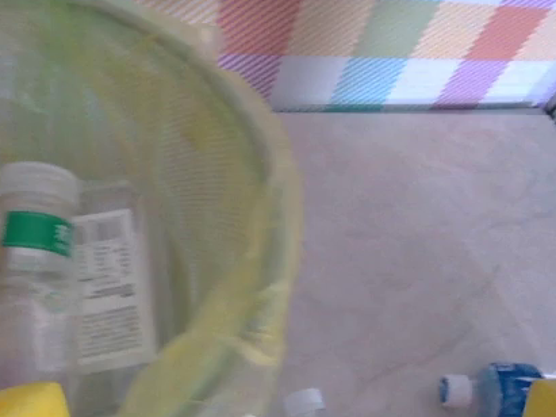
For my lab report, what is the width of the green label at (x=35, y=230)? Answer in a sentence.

The green label at (x=35, y=230) is roughly 0.017 m across.

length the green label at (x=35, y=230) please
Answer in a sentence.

The estimate for the length of the green label at (x=35, y=230) is 0.032 m.

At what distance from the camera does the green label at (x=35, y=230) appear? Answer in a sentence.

The image puts the green label at (x=35, y=230) at a depth of 0.262 m.

